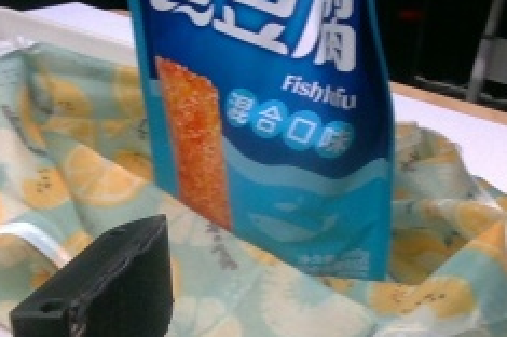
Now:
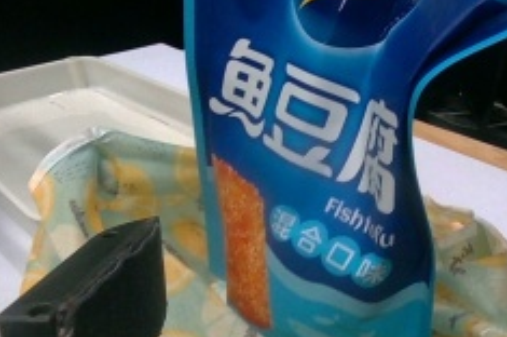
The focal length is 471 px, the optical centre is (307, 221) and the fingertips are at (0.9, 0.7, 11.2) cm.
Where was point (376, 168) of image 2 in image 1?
[335, 30]
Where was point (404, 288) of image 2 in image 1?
[364, 165]
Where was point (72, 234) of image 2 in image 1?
[8, 138]
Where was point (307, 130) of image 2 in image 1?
[260, 6]
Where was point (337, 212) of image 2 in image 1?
[295, 88]
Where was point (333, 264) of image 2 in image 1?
[295, 139]
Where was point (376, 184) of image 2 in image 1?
[335, 46]
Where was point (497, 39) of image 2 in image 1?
out of view
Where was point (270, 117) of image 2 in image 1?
[220, 0]
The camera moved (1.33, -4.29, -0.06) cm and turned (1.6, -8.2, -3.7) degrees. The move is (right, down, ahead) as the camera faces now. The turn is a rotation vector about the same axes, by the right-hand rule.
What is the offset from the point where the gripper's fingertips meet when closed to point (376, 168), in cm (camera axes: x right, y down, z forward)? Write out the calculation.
Same point in image 1: (335, 30)
Lens distortion: small
With the camera's turn undone = (335, 30) rotated by (-1.6, 8.2, 3.7) degrees = (415, 46)
Shift in y = 46 − 168 = -122 px
Pixels from centre = 46 − 221 = -175 px
Depth = (focal length × move down − pixels from centre × move ahead) / shift = (471 × (-4.29) − (-175) × (-0.06)) / (-122) = (-2020.59 − 10.5) / (-122) = -2031.09 / (-122) = 16.6 cm
Right of the camera = (x − centre x) × depth / focal length = (376 − 307) × 16.6 / 471 = 2.4 cm
Down from the camera = (y − centre y) × depth / focal length = (168 − 221) × 16.6 / 471 = -1.9 cm
From the fingertips = (right, down, depth) − fingertips = (2.4, -1.9, 16.6) − (0.9, 0.7, 11.2) = (1.5, -2.6, 5.4) cm
Is that point where the fingertips would close? no
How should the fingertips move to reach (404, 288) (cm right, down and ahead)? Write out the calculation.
Same point in image 1: (364, 165)
Lens distortion: small
With the camera's turn undone = (364, 165) rotated by (-1.6, 8.2, 3.7) degrees = (437, 183)
Shift in y = 183 − 288 = -105 px
Pixels from centre = 183 − 221 = -38 px
Depth = (focal length × move down − pixels from centre × move ahead) / shift = (471 × (-4.29) − (-38) × (-0.06)) / (-105) = (-2020.59 − 2.28) / (-105) = -2022.87 / (-105) = 19.3 cm
Right of the camera = (x − centre x) × depth / focal length = (404 − 307) × 19.3 / 471 = 4.0 cm
Down from the camera = (y − centre y) × depth / focal length = (288 − 221) × 19.3 / 471 = 2.7 cm
From the fingertips = (right, down, depth) − fingertips = (4.0, 2.7, 19.3) − (0.9, 0.7, 11.2) = (3.1, 2.0, 8.1) cm
Is that point where the fingertips would close? no
